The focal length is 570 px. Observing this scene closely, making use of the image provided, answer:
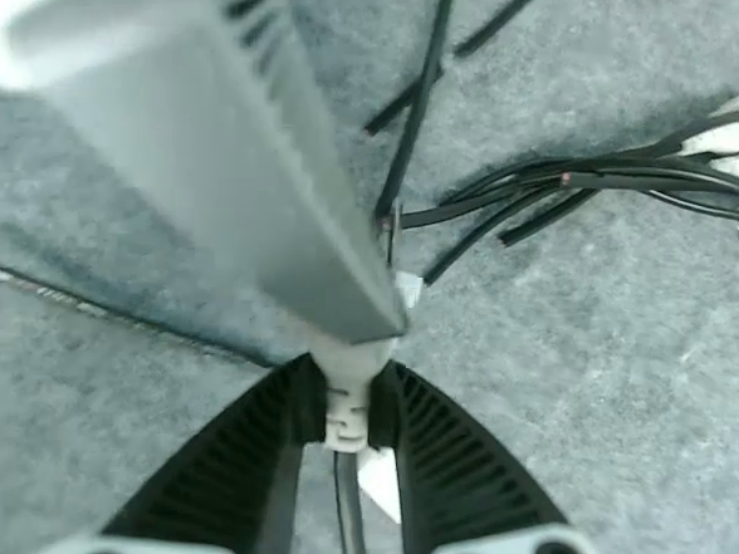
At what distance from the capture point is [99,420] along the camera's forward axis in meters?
0.190

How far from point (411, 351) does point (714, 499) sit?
132 millimetres

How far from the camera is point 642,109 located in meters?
0.226

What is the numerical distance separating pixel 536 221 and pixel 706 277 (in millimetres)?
76

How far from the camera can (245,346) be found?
0.650ft

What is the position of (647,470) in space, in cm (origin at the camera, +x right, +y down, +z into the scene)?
(10.5, 7.3, 21.3)

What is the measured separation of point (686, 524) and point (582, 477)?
0.151 feet

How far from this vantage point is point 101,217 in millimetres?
195

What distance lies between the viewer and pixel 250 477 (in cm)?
9.3

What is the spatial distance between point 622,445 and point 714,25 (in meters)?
0.179

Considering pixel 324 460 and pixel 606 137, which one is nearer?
pixel 324 460

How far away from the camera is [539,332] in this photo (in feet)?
0.694

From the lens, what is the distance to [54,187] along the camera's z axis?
19.4cm

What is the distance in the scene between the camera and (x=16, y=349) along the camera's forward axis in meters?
0.188

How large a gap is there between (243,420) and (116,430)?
0.352 ft

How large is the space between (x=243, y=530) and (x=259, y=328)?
11.9cm

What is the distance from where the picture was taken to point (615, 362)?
0.214 meters

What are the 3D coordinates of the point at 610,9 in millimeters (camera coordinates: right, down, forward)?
(98, -109, 227)

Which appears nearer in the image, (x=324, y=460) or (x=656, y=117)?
(x=324, y=460)

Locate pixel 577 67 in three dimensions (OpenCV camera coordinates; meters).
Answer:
(0.083, -0.084, 0.223)
